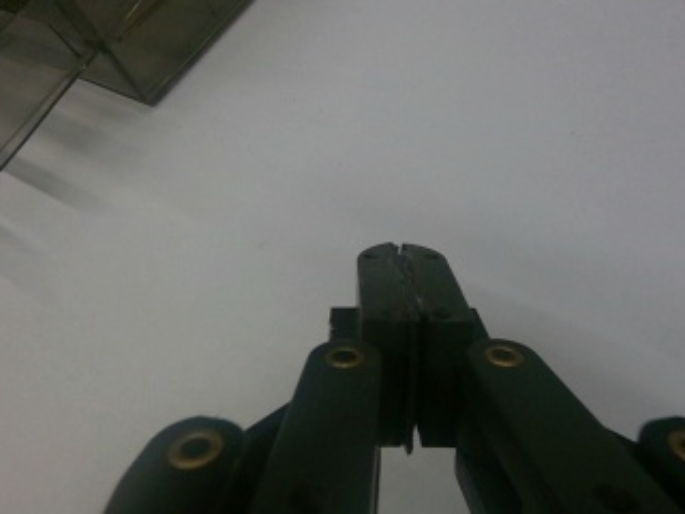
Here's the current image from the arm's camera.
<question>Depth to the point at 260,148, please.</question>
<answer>0.207 meters</answer>
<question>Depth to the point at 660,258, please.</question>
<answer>0.150 meters</answer>
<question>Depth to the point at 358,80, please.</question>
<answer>0.216 meters</answer>
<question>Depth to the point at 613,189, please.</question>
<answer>0.165 meters</answer>
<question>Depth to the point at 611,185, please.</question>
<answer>0.166 meters</answer>
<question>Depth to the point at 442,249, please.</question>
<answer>0.167 meters</answer>
